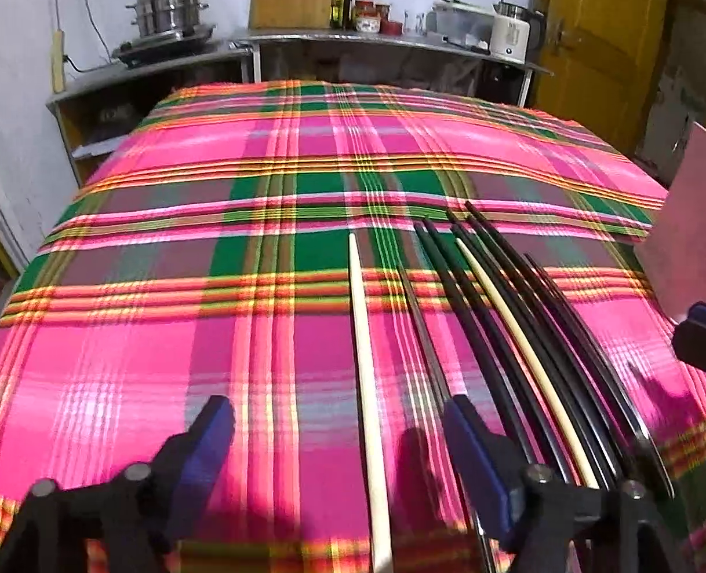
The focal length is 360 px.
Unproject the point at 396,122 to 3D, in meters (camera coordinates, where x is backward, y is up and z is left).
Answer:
(-0.362, 0.181, -0.049)

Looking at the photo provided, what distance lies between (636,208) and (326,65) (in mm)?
1307

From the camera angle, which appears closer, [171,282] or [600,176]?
[171,282]

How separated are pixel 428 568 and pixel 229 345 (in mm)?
127

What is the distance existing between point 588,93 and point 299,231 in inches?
68.66

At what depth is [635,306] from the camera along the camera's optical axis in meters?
0.197

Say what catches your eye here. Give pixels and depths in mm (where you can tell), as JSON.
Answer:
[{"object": "steel pot", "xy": [170, 12]}, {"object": "counter", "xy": [312, 34], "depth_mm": 964}, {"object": "yellow door", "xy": [602, 12]}, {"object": "kettle", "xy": [512, 29], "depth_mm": 937}, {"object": "pink plaid tablecloth", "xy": [202, 255], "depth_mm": 196}]

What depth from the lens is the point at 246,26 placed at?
114.9cm

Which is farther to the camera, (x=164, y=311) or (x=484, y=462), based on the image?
(x=164, y=311)

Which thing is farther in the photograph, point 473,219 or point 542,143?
point 542,143

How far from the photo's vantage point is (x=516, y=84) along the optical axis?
1176 mm

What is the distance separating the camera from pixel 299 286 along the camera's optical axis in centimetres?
18.5

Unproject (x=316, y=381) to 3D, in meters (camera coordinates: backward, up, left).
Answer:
(-0.148, -0.040, 0.015)

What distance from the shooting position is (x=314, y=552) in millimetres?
98

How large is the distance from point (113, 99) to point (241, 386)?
135.1cm

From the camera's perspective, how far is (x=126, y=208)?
0.743ft

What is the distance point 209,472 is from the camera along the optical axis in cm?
8.3

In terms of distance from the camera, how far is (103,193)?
0.785 feet
